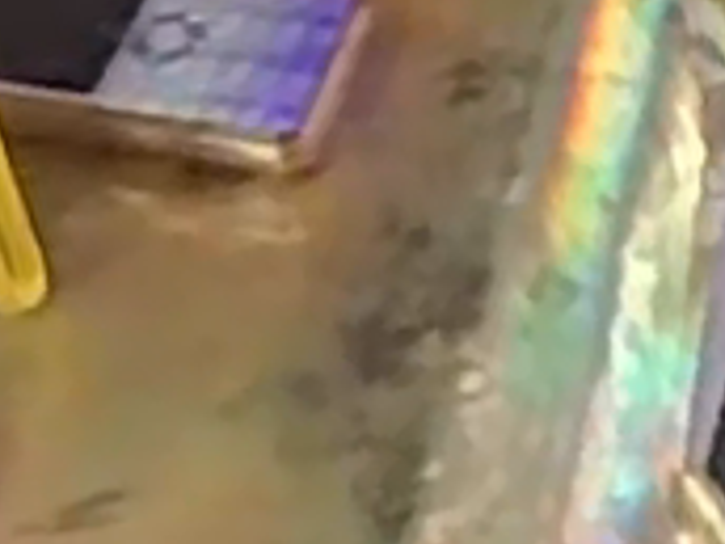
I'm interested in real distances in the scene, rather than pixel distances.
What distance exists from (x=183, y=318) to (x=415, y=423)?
0.206 feet

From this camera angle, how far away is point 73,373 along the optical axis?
51.5 centimetres

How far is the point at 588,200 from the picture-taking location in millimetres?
532

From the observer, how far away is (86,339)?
0.52m

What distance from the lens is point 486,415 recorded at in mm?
494

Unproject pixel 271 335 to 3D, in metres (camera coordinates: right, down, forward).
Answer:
(-0.020, 0.014, 0.515)

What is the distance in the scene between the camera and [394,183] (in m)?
0.54

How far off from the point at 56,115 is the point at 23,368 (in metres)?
0.07

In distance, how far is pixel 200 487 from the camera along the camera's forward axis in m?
0.49

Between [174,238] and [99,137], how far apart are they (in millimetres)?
30

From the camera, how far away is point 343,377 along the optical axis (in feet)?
1.65

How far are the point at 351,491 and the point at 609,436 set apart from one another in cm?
6.0

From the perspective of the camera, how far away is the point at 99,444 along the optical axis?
50.0 cm

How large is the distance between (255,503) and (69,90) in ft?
0.40

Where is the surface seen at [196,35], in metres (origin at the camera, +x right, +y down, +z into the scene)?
(-0.039, -0.056, 0.557)

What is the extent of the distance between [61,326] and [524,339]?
0.336 ft

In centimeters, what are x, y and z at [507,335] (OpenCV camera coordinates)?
(3.1, 1.4, 50.6)

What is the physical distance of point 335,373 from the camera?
503 millimetres
